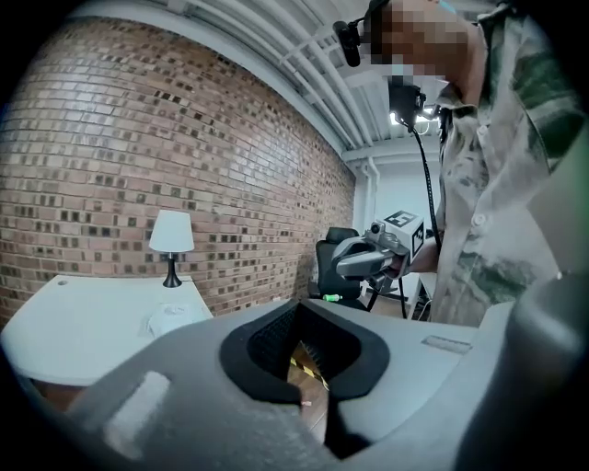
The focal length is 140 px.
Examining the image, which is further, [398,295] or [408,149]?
[398,295]

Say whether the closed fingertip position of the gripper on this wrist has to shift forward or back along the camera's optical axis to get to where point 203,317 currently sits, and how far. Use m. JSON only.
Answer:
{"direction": "forward", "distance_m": 0.274}

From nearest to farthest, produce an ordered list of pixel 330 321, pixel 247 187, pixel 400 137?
pixel 330 321 < pixel 247 187 < pixel 400 137

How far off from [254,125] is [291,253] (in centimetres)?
117.4

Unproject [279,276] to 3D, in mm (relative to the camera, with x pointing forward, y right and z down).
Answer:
(1270, -156, 417)

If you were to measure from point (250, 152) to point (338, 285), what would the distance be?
138.0cm

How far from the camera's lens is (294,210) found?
4.426ft

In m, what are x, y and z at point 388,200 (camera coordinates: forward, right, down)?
(2.166, 1.652, -0.576)

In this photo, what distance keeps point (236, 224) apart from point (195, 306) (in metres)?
0.581

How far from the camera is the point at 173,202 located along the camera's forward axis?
589 millimetres

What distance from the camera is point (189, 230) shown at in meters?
0.559

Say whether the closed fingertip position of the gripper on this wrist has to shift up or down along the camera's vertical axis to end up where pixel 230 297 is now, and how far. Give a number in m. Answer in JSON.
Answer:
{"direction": "down", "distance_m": 0.421}

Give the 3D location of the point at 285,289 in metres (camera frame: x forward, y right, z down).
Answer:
(1.357, -0.103, 0.584)

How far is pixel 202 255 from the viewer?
739 mm

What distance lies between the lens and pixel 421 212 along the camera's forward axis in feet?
6.056

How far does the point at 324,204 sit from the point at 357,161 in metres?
1.191

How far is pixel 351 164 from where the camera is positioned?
2262 mm

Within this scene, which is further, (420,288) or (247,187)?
(420,288)

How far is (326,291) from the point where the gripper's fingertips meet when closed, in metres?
1.286

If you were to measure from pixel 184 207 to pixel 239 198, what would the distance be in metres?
0.360

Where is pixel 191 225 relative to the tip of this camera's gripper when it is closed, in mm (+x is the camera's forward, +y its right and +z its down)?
(571, -598, -91)

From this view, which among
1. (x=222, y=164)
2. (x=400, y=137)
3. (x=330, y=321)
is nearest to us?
(x=330, y=321)

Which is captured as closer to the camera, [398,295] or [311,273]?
[311,273]

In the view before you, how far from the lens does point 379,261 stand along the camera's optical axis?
0.196 metres

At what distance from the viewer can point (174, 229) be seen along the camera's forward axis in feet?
1.590

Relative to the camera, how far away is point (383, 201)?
2.218 metres

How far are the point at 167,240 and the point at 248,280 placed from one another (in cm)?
67.3
